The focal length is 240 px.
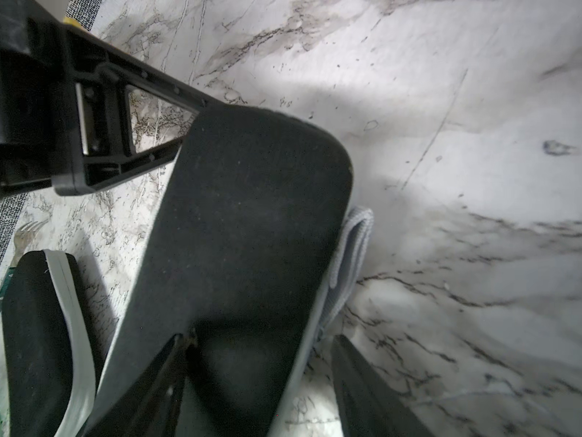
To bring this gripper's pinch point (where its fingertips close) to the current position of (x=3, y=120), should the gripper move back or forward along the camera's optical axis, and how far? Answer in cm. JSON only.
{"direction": "back", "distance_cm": 2.7}

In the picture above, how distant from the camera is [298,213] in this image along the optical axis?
87 mm

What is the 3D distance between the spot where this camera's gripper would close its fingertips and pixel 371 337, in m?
0.046

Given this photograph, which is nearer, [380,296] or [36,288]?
[380,296]

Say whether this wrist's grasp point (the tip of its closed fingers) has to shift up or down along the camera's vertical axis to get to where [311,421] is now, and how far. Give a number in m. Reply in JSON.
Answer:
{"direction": "down", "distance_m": 0.035}

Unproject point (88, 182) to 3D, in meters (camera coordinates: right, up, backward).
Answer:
(-0.091, 0.015, -0.100)

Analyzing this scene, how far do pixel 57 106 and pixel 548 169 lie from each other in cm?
18.7

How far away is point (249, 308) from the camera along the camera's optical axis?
8.7 cm

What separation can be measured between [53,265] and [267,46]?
10.89 inches

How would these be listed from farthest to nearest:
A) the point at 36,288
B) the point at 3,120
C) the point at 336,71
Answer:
the point at 36,288 → the point at 336,71 → the point at 3,120

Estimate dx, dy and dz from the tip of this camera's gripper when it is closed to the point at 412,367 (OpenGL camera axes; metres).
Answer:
(0.056, -0.004, -0.004)

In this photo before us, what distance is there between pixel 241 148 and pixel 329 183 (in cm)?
3.6

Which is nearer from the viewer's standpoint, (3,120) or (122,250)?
(3,120)

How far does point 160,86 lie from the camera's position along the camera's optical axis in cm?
12.6

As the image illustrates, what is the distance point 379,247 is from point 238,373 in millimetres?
74

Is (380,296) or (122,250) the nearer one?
(380,296)

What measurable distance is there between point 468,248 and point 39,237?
49.7 cm

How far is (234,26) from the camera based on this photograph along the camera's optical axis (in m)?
0.191

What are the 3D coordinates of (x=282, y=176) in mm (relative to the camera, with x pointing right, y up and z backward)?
(-4, 14, -89)

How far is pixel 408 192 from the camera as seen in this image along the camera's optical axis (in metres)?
0.112

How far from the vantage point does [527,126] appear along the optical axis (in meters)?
0.099

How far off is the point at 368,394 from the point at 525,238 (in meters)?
0.073

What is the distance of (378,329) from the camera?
107 mm

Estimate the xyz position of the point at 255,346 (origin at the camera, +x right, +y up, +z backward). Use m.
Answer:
(-0.013, -0.041, -0.086)

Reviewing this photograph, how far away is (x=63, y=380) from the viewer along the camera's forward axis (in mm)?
160

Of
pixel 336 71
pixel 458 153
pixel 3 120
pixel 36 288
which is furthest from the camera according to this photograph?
pixel 36 288

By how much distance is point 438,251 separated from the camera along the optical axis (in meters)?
0.103
